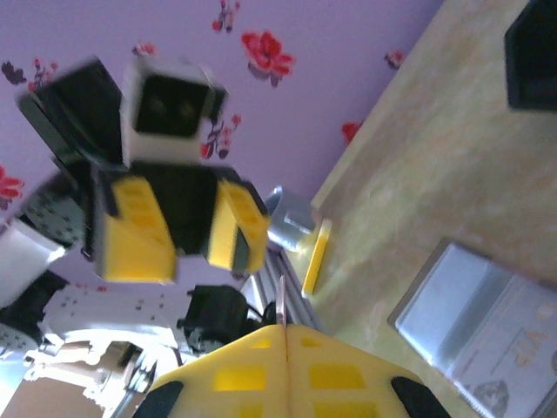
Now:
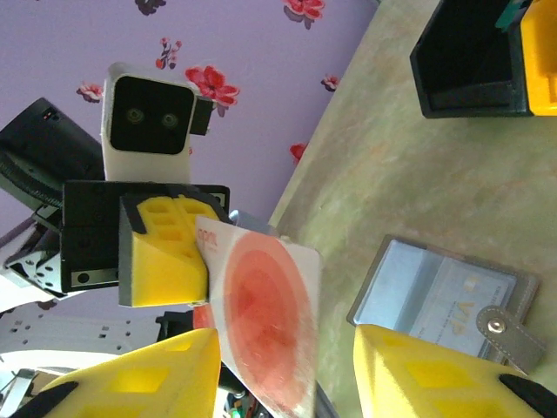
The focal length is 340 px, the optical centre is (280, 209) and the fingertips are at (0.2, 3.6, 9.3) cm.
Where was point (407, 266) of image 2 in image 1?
[466, 277]
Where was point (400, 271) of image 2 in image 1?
[457, 280]
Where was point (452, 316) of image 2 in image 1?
[517, 344]
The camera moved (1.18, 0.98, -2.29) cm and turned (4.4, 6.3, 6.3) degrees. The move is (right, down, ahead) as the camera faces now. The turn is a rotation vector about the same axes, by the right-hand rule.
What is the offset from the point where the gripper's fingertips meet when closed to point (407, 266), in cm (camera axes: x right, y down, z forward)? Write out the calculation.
Same point in image 1: (466, 277)
Lens distortion: small
With the camera's turn undone = (466, 277) rotated by (-4.4, -6.3, -6.3) degrees = (430, 282)
Shift in x = 430 - 407 = 23 px
Pixels from centre = 430 - 280 = 150 px
Depth = (focal length * move right - pixels from centre * move ahead) / shift = (340 * 1.18 - 150 * (-2.29)) / 23 = (401.2 - (-343.5)) / 23 = 744.7 / 23 = 32.4 cm
Right of the camera = (x - centre x) * depth / focal length = (407 - 280) * 32.4 / 340 = 12.1 cm
Down from the camera = (y - centre y) * depth / focal length = (266 - 209) * 32.4 / 340 = 5.4 cm
Offset = (right, down, depth) - fingertips = (12.1, 5.4, 32.4) - (0.2, 3.6, 9.3) = (11.9, 1.8, 23.1) cm
Between the fingers? no
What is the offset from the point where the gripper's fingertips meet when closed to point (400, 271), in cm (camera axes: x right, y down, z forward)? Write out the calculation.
Same point in image 1: (457, 280)
Lens distortion: small
With the camera's turn undone = (457, 280) rotated by (-4.4, -6.3, -6.3) degrees = (422, 286)
Shift in x = 422 - 400 = 22 px
Pixels from centre = 422 - 280 = 142 px
Depth = (focal length * move right - pixels from centre * move ahead) / shift = (340 * 1.18 - 142 * (-2.29)) / 22 = (401.2 - (-325.18)) / 22 = 726.38 / 22 = 33.0 cm
Right of the camera = (x - centre x) * depth / focal length = (400 - 280) * 33.0 / 340 = 11.6 cm
Down from the camera = (y - centre y) * depth / focal length = (271 - 209) * 33.0 / 340 = 6.0 cm
Offset = (right, down, depth) - fingertips = (11.6, 6.0, 33.0) - (0.2, 3.6, 9.3) = (11.4, 2.4, 23.7) cm
Between the fingers? no
